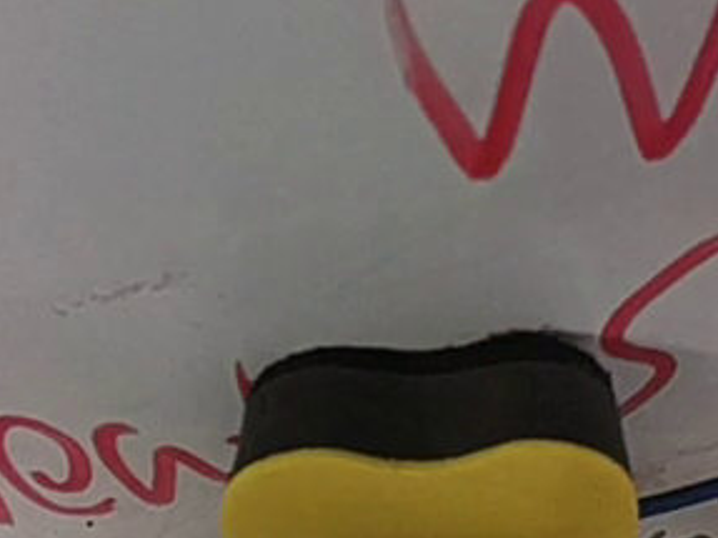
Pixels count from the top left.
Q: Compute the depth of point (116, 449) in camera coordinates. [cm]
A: Approx. 9.6 cm
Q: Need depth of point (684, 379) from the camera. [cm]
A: Approx. 9.4 cm
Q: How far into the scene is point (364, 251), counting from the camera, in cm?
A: Approx. 7.3 cm
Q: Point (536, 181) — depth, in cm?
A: Approx. 6.9 cm
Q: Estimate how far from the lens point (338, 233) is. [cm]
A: Approx. 7.2 cm
